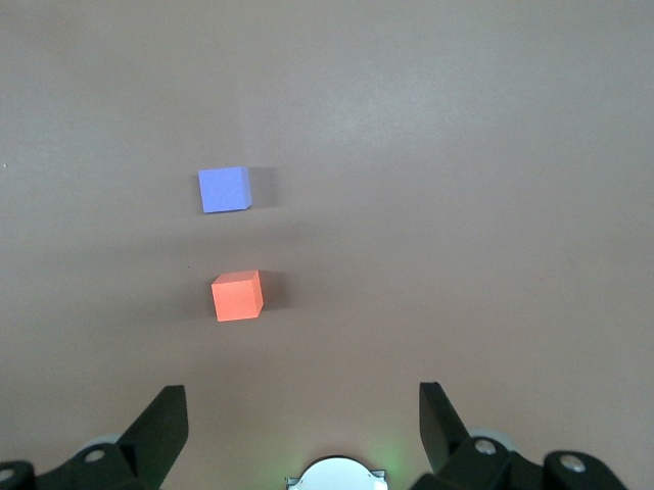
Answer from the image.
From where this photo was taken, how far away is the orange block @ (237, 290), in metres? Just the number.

0.589

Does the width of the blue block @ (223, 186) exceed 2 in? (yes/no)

Yes

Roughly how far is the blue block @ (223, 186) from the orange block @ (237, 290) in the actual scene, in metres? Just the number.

0.154

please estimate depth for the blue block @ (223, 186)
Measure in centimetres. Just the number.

55.5

